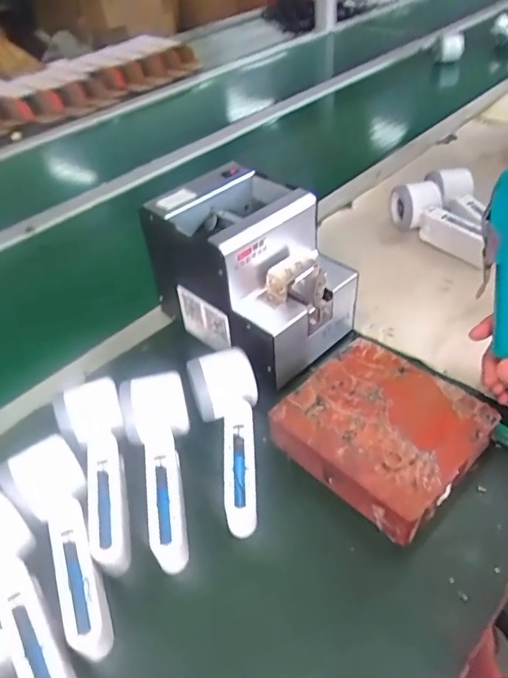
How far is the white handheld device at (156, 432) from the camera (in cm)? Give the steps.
Edge pixels: (145, 376), (184, 568)
Actual size ≈ 16.3 cm
Apparent size = √((184 - 145)² + (568 - 376)²) = 196 px
Focal length ≈ 510 px
Distance = focal length · actual size / apparent size = 510 · 16.3 / 196 = 42.4 cm
